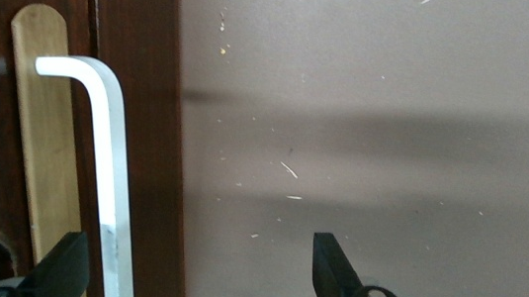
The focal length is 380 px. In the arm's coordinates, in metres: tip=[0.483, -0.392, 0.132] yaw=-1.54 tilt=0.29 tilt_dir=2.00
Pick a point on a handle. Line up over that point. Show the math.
Handle: pixel (110, 186)
Where the gripper would land: (261, 144)
Offset right in the image ≈ -0.032 m
Offset up in the image ≈ 0.030 m (measured parallel to the ground, though from here the point appears below the landing spot)
Image right, in the arm's axes = (cos(yaw), sin(yaw)) = (cos(-1.54), sin(-1.54)) = (0.031, -1.000)
Image up, in the arm's axes = (-sin(yaw), cos(yaw)) = (1.000, 0.031)
Move = offset right * image right + offset up * image up = -0.032 * (0.031, -1.000) + 0.030 * (1.000, 0.031) = (0.029, 0.033) m
Target = tip + move = (0.483, -0.392) + (0.029, 0.033) = (0.512, -0.359) m
Distance to move = sqrt(0.029^2 + 0.033^2) = 0.044 m
Already lined up (within 0.02 m)? 0.044 >= 0.02, so no
